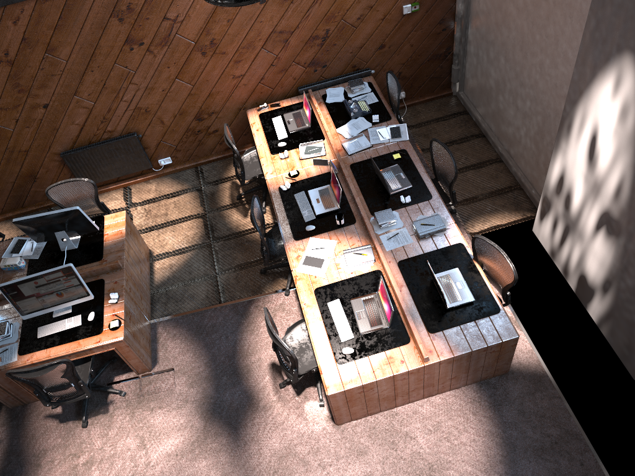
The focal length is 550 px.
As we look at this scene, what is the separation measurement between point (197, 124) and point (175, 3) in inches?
65.1

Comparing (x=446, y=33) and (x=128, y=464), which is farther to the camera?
(x=446, y=33)

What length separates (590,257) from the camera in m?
5.11

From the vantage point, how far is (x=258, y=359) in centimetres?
577

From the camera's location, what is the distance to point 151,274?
6700 mm

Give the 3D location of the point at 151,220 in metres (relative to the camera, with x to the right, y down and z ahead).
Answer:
(-2.19, -0.23, 7.27)

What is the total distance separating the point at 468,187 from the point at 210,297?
11.2 ft

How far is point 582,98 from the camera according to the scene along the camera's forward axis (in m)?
4.53

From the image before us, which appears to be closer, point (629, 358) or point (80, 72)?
point (629, 358)

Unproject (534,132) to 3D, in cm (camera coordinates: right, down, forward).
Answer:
(243, -118, 616)

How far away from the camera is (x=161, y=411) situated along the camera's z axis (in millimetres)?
5556

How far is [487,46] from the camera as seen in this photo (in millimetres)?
6686

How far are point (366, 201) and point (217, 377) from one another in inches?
95.8

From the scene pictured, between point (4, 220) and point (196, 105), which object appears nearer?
point (196, 105)

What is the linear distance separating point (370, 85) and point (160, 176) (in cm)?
318

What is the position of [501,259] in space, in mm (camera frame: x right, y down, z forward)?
(1665, 194, 4979)

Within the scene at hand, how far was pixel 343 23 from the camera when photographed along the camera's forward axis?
6794 mm

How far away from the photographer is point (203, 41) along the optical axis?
6.52 meters

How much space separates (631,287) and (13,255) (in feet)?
20.5

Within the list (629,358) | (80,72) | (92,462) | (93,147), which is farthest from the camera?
(93,147)

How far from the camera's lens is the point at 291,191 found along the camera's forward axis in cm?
620

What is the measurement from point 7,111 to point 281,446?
16.5 ft

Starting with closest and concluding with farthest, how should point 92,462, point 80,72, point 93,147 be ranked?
point 92,462 < point 80,72 < point 93,147
